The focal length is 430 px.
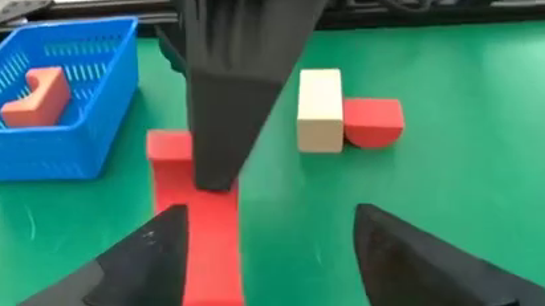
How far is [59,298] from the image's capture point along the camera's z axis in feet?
0.193

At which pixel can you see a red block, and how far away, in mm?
(40, 98), 306 mm

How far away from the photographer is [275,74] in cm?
12.7

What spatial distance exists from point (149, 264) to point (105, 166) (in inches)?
9.68

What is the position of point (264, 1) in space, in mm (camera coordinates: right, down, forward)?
(-3, -44, 126)

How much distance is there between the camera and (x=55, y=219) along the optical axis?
0.863 feet

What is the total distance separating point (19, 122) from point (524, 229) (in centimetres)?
33.3

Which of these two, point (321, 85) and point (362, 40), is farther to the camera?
point (362, 40)

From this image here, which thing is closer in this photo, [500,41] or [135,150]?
[135,150]

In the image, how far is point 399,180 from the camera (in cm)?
27.2

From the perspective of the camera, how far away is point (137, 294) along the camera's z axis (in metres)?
0.064

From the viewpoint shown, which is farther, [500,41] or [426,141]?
[500,41]

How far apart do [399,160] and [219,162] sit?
0.184 metres

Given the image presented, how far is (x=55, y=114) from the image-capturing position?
325 mm

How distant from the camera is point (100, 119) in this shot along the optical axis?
274mm

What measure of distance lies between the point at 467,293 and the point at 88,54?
14.23 inches

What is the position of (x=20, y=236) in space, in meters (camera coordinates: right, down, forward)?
(-0.158, 0.052, 0.253)

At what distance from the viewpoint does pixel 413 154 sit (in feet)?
0.945
